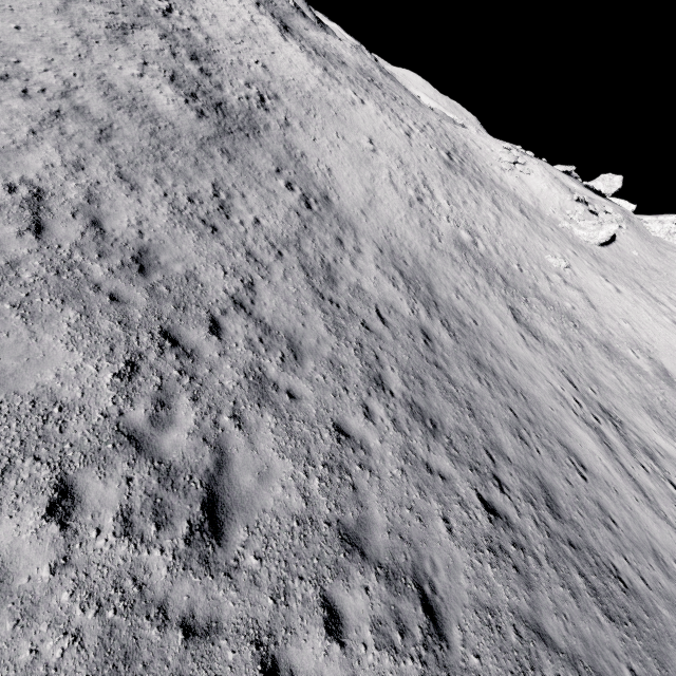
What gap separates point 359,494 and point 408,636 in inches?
86.8

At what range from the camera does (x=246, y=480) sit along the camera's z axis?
19.0 ft

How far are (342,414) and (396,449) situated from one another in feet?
5.00

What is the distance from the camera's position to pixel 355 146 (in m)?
21.6

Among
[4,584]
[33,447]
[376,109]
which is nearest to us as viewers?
[4,584]

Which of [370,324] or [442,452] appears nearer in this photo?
[442,452]

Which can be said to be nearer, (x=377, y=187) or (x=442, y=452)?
(x=442, y=452)

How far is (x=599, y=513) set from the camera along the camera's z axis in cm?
1019

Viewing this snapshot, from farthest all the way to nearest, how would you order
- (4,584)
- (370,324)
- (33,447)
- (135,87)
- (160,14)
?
(160,14)
(135,87)
(370,324)
(33,447)
(4,584)

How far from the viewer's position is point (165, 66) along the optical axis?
15.0 metres

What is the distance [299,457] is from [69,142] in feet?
34.6

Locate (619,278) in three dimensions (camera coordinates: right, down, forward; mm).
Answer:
(24373, -5167, 29266)

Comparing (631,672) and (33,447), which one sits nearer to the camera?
(33,447)

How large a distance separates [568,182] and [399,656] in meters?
59.5

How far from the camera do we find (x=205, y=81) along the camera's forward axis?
16031mm

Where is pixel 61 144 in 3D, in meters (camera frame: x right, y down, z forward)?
(-7.44, -5.22, 9.10)

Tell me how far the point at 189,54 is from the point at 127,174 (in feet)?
39.5

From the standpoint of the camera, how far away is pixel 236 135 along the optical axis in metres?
14.6

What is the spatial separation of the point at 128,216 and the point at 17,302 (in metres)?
3.76

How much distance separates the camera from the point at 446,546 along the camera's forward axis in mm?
6832

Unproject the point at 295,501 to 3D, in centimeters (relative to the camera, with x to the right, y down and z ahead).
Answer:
(-75, 287, 595)

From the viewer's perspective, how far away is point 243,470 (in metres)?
5.87

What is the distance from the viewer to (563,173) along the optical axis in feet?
163
